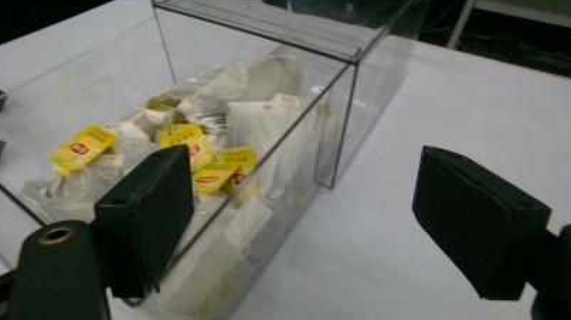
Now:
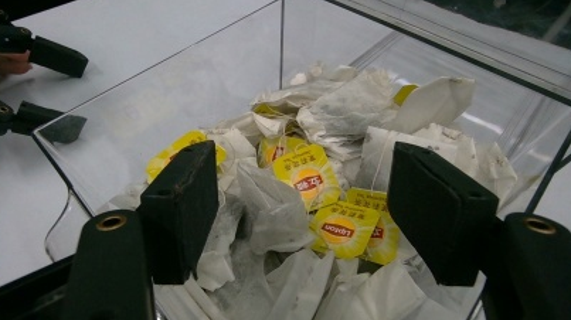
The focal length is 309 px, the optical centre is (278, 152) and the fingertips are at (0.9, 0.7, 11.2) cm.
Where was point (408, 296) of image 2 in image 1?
[257, 213]
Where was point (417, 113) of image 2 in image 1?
[262, 87]
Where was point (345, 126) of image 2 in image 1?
[215, 107]
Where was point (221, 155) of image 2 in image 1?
[116, 141]
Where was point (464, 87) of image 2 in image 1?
[290, 63]
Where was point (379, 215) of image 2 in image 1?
[239, 164]
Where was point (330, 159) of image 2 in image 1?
[207, 134]
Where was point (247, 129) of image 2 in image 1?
[140, 121]
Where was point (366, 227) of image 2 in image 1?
[227, 173]
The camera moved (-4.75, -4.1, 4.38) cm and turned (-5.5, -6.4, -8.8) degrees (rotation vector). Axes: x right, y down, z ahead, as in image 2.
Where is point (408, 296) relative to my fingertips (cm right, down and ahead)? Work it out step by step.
Match in image 1: (257, 213)
Lens distortion: small
Without the rotation = (257, 213) rotated by (5.5, 6.4, 8.8) degrees = (285, 181)
Disparity in x = 285 − 408 = -123 px
Pixels from centre = 285 − 278 = 7 px
Depth = (focal length × move right − pixels from centre × move ahead) ÷ disparity = (309 × (-4.75) − 7 × 4.38) ÷ (-123) = (-1467.75 − 30.66) ÷ (-123) = -1498.41 ÷ (-123) = 12.2 cm
Right of the camera = (x − centre x) × depth ÷ focal length = (408 − 278) × 12.2 ÷ 309 = 5.1 cm
Down from the camera = (y − centre y) × depth ÷ focal length = (296 − 152) × 12.2 ÷ 309 = 5.7 cm
From the fingertips = (right, down, depth) − fingertips = (5.1, 5.7, 12.2) − (0.9, 0.7, 11.2) = (4.2, 5.0, 1.0) cm
Between the fingers? no
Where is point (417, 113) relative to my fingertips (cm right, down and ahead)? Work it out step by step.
Match in image 1: (262, 87)
Lens distortion: small
Without the rotation = (262, 87) rotated by (5.5, 6.4, 8.8) degrees = (309, 56)
Disparity in x = 309 − 417 = -108 px
Pixels from centre = 309 − 278 = 31 px
Depth = (focal length × move right − pixels from centre × move ahead) ÷ disparity = (309 × (-4.75) − 31 × 4.38) ÷ (-108) = (-1467.75 − 135.78) ÷ (-108) = -1603.53 ÷ (-108) = 14.8 cm
Right of the camera = (x − centre x) × depth ÷ focal length = (417 − 278) × 14.8 ÷ 309 = 6.7 cm
Down from the camera = (y − centre y) × depth ÷ focal length = (113 − 152) × 14.8 ÷ 309 = -1.9 cm
From the fingertips = (right, down, depth) − fingertips = (6.7, -1.9, 14.8) − (0.9, 0.7, 11.2) = (5.8, -2.6, 3.6) cm
Between the fingers? no
